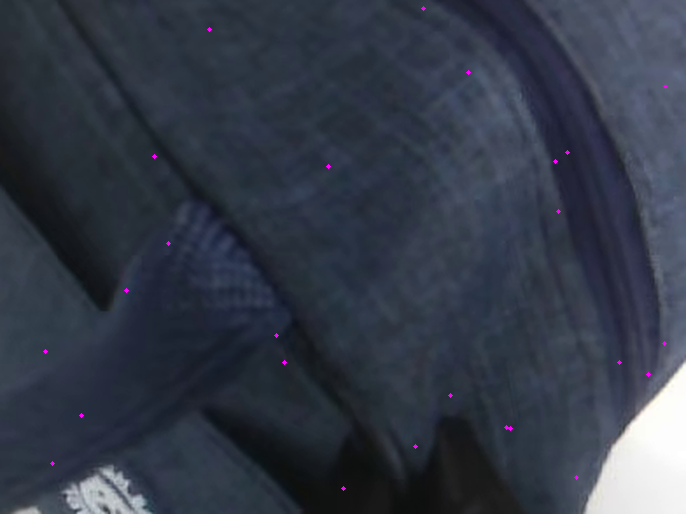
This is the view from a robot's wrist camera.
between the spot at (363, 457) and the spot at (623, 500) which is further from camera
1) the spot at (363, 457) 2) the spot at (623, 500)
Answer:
2) the spot at (623, 500)
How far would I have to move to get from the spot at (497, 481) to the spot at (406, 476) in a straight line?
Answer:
0.4 inches
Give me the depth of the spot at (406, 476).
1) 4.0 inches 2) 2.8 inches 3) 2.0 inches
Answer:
1) 4.0 inches
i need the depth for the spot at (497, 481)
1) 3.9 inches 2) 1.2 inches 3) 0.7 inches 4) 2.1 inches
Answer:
1) 3.9 inches
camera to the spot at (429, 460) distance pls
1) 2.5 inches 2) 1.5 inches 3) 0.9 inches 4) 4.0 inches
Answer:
4) 4.0 inches
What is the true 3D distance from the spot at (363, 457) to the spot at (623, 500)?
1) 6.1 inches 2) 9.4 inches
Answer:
2) 9.4 inches
